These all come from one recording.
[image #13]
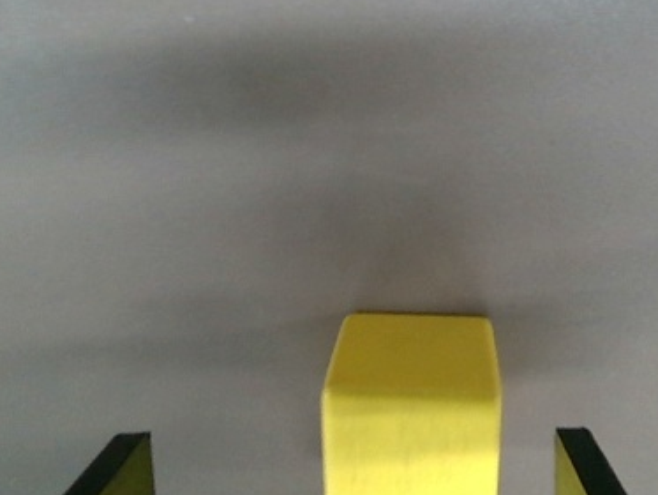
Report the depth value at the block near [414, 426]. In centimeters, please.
~19.3 centimetres
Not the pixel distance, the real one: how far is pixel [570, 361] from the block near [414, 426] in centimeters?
~7.0 centimetres
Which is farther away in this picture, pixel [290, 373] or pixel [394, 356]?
Pixel [290, 373]
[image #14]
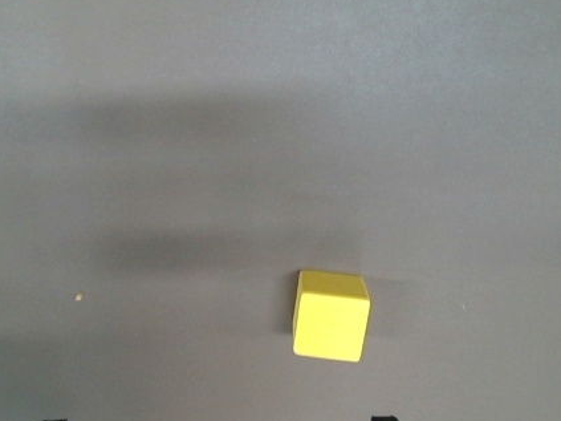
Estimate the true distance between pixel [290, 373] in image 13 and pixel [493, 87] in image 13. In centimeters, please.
~12.0 centimetres
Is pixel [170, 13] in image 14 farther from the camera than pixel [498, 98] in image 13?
Yes
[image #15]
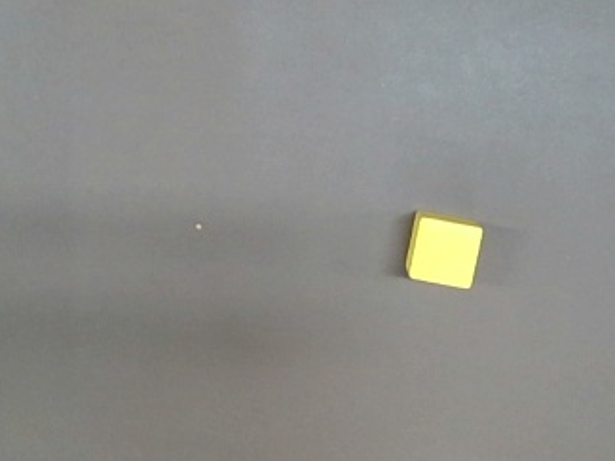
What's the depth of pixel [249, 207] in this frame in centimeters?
~62.3 centimetres
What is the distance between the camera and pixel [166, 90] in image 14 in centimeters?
~37.7 centimetres
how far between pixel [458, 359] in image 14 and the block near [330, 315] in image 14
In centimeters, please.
~13.5 centimetres
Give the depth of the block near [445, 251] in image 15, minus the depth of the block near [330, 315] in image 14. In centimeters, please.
20.2 centimetres
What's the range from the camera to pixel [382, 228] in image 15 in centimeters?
~61.9 centimetres
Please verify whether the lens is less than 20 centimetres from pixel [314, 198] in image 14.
No
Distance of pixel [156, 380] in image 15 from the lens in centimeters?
~64.9 centimetres
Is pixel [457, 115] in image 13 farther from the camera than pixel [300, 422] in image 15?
No
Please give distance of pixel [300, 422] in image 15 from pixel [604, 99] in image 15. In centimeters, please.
~37.5 centimetres
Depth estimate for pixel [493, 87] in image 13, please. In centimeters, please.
~20.2 centimetres
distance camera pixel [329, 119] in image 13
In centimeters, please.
~21.3 centimetres
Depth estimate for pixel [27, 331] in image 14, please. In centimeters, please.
~42.6 centimetres
